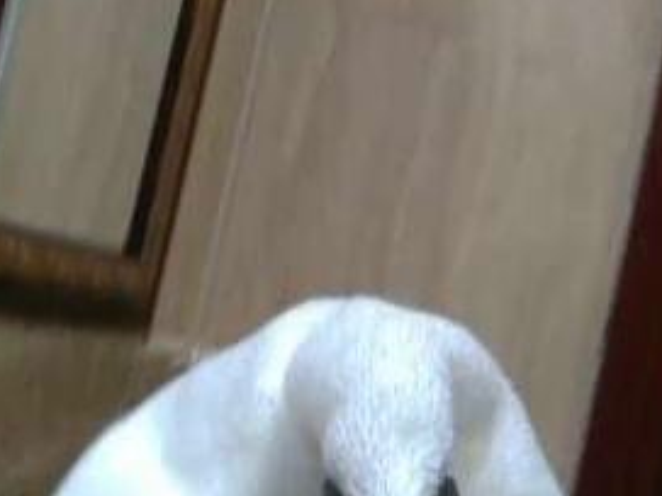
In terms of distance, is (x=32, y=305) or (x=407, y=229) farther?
(x=407, y=229)

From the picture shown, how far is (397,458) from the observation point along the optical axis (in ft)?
0.58

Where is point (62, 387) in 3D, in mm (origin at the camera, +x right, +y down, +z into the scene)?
(-209, 81, 623)

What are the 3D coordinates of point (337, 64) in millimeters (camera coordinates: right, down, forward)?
(6, -133, 765)

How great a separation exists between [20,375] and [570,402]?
0.42 m

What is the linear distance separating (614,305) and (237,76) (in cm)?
39.7

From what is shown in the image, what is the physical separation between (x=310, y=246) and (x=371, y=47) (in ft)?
0.50

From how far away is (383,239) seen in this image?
71.9cm

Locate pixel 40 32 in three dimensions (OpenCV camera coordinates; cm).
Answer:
(-33.1, -18.4, 90.8)

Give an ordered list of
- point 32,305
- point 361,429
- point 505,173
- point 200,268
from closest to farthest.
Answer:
point 361,429 → point 32,305 → point 505,173 → point 200,268

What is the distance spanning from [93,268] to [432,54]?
0.33m

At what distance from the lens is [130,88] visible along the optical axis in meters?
0.83

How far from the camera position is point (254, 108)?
79.5 cm

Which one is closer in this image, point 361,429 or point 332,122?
point 361,429

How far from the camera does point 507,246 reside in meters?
0.67

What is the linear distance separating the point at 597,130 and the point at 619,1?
0.09 meters

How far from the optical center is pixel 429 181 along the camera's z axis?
70.8 cm

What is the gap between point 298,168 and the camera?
76.6cm

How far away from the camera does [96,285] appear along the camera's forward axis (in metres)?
0.63

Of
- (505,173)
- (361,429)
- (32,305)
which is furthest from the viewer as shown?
(505,173)

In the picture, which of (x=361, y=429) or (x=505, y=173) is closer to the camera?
(x=361, y=429)

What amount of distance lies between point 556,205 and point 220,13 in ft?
1.05

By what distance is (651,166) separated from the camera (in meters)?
0.61
